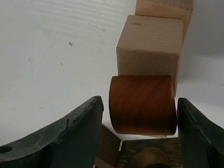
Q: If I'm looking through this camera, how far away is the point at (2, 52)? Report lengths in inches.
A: 8.1 inches
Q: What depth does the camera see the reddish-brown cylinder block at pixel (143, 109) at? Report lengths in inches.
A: 4.9 inches
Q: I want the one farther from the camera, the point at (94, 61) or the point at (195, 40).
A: the point at (94, 61)
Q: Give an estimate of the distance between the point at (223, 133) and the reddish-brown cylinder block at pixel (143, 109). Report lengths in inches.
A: 1.7 inches
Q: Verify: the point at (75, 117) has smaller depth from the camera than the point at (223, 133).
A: no
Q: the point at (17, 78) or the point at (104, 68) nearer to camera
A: the point at (104, 68)
